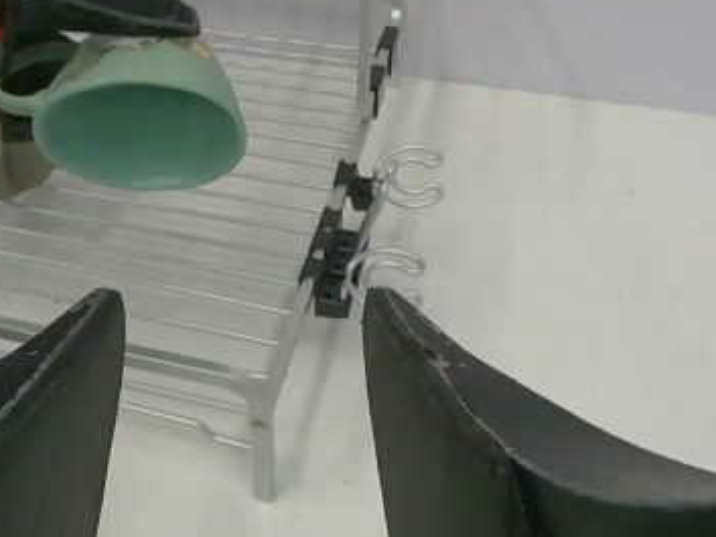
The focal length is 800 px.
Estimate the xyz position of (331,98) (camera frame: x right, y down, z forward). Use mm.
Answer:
(-24, -151, 697)

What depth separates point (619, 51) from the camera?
677mm

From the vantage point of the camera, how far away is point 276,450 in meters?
0.447

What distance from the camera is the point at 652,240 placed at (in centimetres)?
58.7

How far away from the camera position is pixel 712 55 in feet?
2.181

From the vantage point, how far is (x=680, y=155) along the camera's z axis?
661 millimetres

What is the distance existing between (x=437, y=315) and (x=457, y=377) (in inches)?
16.69

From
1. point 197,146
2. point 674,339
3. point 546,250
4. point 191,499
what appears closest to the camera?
point 197,146

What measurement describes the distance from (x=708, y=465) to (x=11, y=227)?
469mm

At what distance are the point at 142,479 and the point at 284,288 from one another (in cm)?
16.0

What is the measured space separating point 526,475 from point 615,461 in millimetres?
12

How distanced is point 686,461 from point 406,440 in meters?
0.398

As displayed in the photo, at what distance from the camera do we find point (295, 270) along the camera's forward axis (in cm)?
54.6

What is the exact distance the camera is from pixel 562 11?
0.660 meters

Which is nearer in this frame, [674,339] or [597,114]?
[674,339]

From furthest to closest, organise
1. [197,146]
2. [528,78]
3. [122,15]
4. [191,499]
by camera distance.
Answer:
[528,78] → [191,499] → [197,146] → [122,15]

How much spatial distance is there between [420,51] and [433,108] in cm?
5.8

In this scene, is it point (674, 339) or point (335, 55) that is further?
point (335, 55)

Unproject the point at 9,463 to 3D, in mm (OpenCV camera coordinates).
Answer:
(-35, 19, 77)

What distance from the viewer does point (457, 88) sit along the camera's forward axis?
0.716 m

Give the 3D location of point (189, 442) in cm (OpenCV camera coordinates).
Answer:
(-9.5, 9.7, 44.7)

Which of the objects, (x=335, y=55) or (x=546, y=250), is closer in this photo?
(x=546, y=250)

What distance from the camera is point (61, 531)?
100 millimetres
